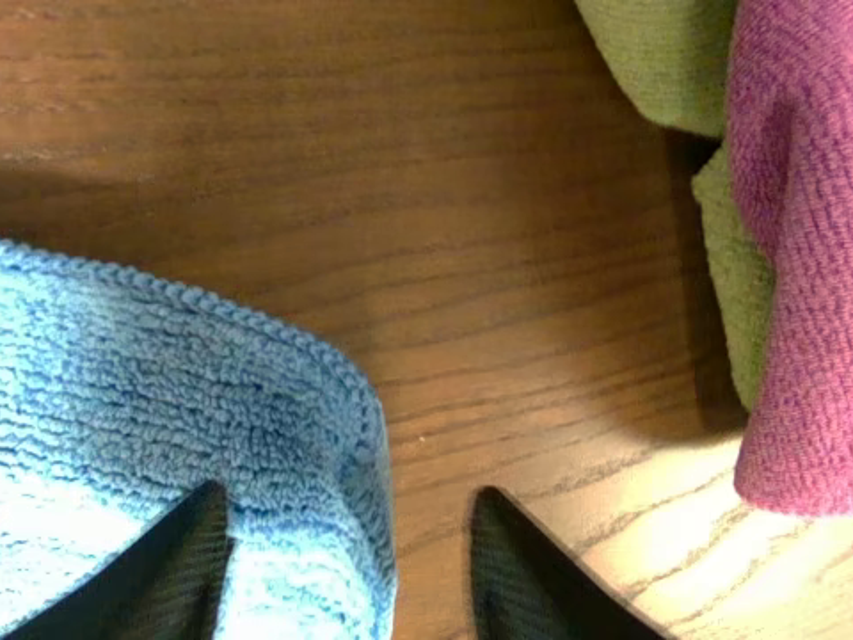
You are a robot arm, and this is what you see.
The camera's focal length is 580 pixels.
With the gripper at the image centre, which of its sides is more likely to bump the fuzzy blue cloth @ (27, 388), left or right?
Answer: left
In standard image coordinates, is the x value of the pink cloth @ (825, 80) less than half the image width?
Answer: no
